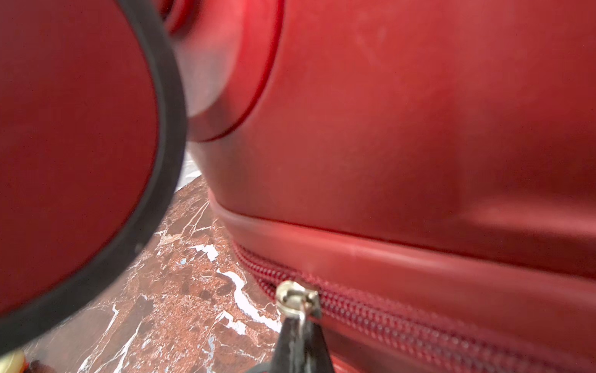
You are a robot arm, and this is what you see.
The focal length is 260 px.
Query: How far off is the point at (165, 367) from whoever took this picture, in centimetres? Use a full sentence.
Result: The z-distance from the camera to the point at (165, 367) is 21.6 cm.
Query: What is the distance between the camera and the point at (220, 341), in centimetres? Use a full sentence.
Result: The point at (220, 341) is at a depth of 21.6 cm.
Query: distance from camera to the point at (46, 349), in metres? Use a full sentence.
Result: The point at (46, 349) lies at roughly 0.282 m from the camera.
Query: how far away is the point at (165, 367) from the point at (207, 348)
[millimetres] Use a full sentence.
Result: The vector from the point at (207, 348) to the point at (165, 367) has a length of 37 mm.
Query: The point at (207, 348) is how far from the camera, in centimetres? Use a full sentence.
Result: In camera coordinates, the point at (207, 348) has a depth of 21.5 cm.
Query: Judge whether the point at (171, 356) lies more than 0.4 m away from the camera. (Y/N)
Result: N
